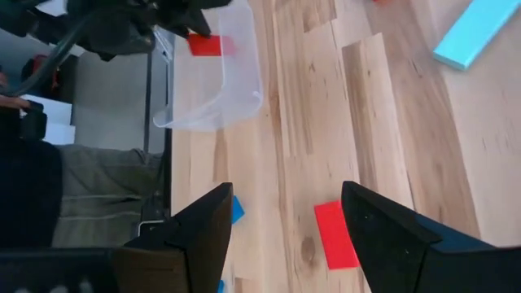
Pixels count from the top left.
If the gripper were directly over the blue block at (487, 15) but should be over the red bar block at (339, 249), which way should it shift to correct the error, left or right? -> Left
To get the blue block at (487, 15) centred in the shot as soon as possible, should the camera turn left or right? -> Right
If the arm jogs its gripper a bit to the right in the camera image, does that move it toward or away from the red bar block at (339, 249)? -> Toward
With y pointing up, when moving the mouse from the blue block at (487, 15) to the red bar block at (339, 249), is the vertical offset negative or positive? -> Negative
If you swept your eyes up from the bottom edge of the picture, which of the blue block at (487, 15) or the red bar block at (339, 249) would you come to first? -> The red bar block
